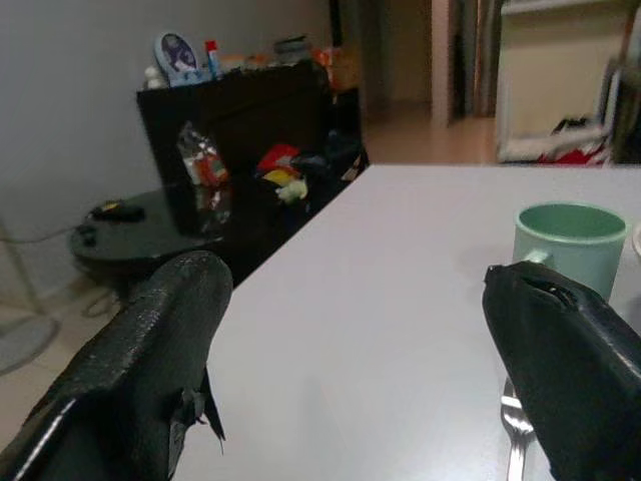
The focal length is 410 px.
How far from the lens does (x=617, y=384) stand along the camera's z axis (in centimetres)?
6.1

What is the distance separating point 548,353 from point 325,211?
564 mm

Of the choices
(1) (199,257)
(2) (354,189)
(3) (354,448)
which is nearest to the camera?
(1) (199,257)

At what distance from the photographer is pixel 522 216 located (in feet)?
1.145

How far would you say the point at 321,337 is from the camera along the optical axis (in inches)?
14.36

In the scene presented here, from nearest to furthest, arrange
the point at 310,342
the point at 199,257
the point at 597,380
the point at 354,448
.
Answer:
the point at 597,380
the point at 199,257
the point at 354,448
the point at 310,342

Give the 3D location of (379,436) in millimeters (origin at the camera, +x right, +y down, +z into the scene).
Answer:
(37, 130, 269)

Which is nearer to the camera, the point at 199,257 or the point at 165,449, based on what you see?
the point at 165,449

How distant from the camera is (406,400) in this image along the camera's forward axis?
0.957ft

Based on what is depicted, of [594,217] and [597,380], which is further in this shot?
[594,217]

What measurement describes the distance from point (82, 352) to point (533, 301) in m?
0.081

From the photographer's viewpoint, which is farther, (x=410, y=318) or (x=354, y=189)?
(x=354, y=189)

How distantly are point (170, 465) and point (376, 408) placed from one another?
243mm

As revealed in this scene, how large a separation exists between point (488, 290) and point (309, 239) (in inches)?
17.90

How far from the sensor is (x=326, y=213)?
2.054ft

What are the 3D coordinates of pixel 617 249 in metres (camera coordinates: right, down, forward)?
(0.219, 0.007, 0.302)

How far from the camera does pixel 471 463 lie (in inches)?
9.55

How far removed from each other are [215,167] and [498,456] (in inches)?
56.57

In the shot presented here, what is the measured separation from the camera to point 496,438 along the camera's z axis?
0.256m

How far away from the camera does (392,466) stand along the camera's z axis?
0.249 meters

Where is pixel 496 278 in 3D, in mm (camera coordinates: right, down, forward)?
(42, 9, 100)

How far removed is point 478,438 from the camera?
0.257 metres
